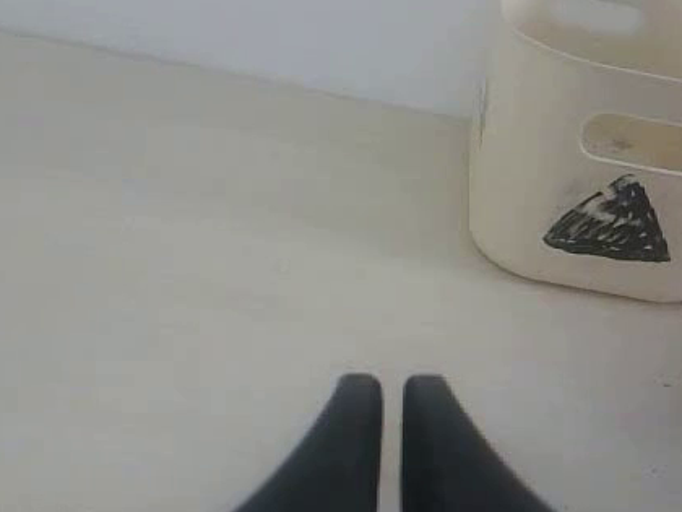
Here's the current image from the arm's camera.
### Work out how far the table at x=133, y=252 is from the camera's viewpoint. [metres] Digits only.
0.461

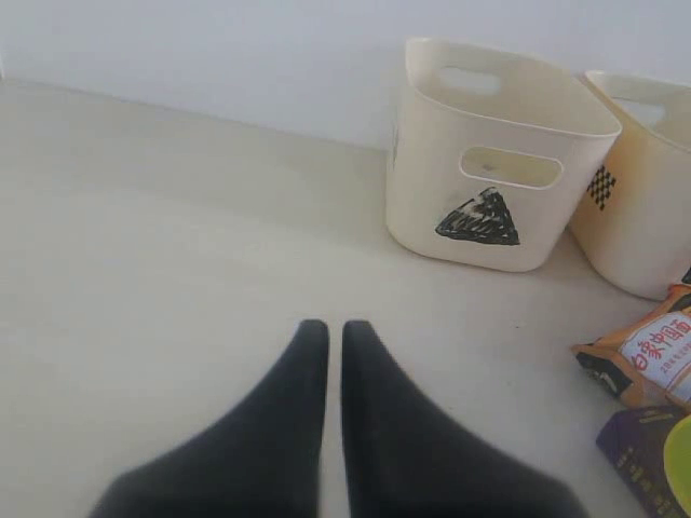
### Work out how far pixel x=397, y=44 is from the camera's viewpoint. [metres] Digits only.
0.632

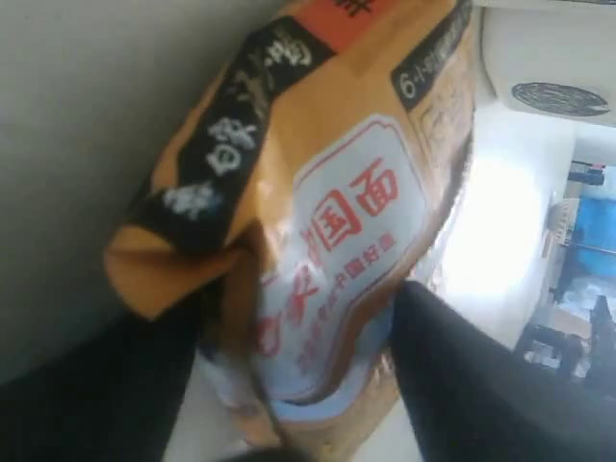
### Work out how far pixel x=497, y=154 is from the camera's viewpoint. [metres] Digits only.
0.453

